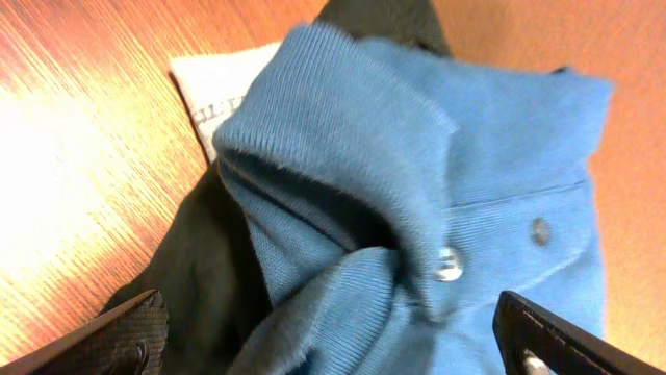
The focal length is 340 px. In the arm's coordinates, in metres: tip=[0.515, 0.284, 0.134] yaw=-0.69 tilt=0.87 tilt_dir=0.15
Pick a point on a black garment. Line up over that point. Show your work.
Black garment: at (202, 270)
Where the gripper would land: (215, 276)
Offset right in the picture: about -0.005 m
Offset up in the picture: about 0.003 m
Picture right, in the arm's axes = (cos(yaw), sin(yaw)) = (cos(-0.69), sin(-0.69)) = (0.771, -0.637)
Picture up, in the arm's axes = (-sin(yaw), cos(yaw)) = (0.637, 0.771)
Move = offset right * picture right + offset up * picture up = -0.005 * (0.771, -0.637) + 0.003 * (0.637, 0.771) = (-0.002, 0.005) m
New position = tip + move = (0.515, 0.284) + (-0.002, 0.005) = (0.513, 0.289) m
Distance to move = sqrt((-0.002)^2 + 0.005^2) = 0.005 m
Lined up to begin with (within 0.02 m)? 0.005 < 0.02, so yes
